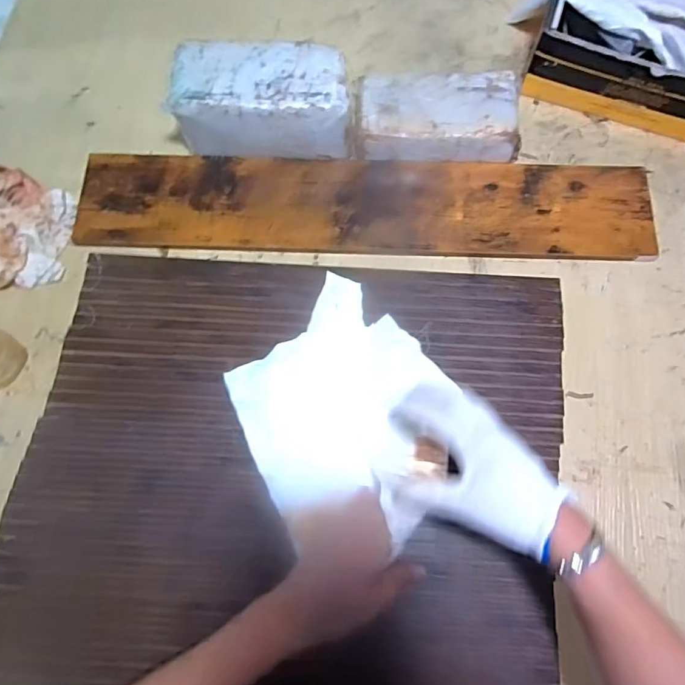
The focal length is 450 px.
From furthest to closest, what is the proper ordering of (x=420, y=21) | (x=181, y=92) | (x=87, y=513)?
(x=420, y=21), (x=181, y=92), (x=87, y=513)

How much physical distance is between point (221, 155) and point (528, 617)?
0.655 m

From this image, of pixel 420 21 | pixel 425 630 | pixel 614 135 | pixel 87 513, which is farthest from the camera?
pixel 420 21

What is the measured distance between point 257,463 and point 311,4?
0.705 metres

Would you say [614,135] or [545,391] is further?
[614,135]

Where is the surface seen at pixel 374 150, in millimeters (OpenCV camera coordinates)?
(43, -248, 603)

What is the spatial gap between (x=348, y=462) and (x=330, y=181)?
381mm

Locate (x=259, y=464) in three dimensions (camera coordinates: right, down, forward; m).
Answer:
(-0.087, 0.129, 0.467)

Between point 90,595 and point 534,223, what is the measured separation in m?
0.656

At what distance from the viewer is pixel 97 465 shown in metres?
0.480

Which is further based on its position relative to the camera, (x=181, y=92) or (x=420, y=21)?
(x=420, y=21)

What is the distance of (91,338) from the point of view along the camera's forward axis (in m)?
0.525

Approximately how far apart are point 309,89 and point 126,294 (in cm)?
32.6

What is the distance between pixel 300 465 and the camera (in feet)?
1.520

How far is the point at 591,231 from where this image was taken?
573 mm

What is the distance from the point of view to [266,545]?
17.29 inches

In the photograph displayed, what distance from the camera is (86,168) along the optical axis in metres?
0.648

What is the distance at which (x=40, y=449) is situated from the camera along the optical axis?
491mm

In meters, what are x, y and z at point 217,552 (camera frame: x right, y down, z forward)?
(-0.125, 0.212, 0.444)

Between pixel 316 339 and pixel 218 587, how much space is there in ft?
0.887

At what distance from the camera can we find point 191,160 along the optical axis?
2.101 ft

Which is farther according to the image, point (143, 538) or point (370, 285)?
point (370, 285)

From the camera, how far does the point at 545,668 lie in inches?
15.52
